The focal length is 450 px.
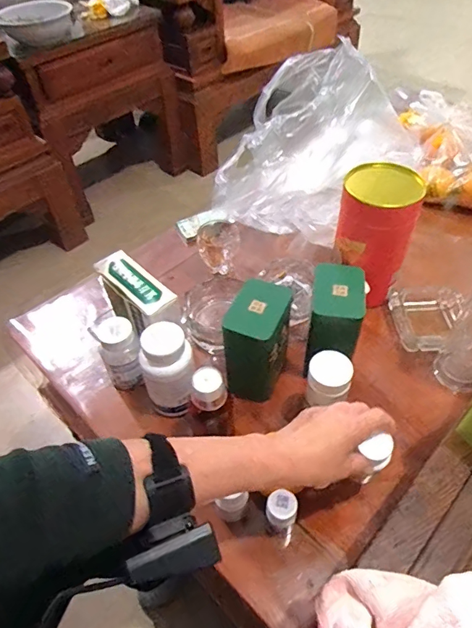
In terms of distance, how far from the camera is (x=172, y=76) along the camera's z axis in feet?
5.021

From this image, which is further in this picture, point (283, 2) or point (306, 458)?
point (283, 2)

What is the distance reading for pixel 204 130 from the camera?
5.623ft

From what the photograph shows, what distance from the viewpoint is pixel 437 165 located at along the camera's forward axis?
83.9cm

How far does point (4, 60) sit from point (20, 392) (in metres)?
0.864

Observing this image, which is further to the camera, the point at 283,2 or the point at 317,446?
the point at 283,2

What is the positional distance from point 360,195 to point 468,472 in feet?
1.154

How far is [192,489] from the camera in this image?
342 millimetres

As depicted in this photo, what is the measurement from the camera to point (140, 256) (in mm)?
794

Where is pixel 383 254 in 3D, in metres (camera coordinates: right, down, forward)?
(0.210, -0.085, 0.642)

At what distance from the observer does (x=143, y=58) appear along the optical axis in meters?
1.401

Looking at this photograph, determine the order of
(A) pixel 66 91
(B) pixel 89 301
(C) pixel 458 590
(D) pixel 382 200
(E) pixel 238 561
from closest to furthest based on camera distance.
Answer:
1. (C) pixel 458 590
2. (E) pixel 238 561
3. (D) pixel 382 200
4. (B) pixel 89 301
5. (A) pixel 66 91

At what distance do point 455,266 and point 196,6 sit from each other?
1255 mm

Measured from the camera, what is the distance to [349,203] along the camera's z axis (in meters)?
0.605

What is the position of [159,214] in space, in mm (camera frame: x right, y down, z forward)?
(-290, -374, 1694)

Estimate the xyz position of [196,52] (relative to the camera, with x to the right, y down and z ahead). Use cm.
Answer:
(-13.6, -89.6, 153.5)

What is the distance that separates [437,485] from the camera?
0.450 m

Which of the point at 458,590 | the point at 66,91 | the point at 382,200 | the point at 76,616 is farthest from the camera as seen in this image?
the point at 66,91

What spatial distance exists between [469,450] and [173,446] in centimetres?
32.1

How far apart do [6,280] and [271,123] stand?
3.405 ft

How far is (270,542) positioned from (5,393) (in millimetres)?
930

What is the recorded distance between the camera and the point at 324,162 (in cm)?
75.5

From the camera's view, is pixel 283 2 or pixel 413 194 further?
pixel 283 2
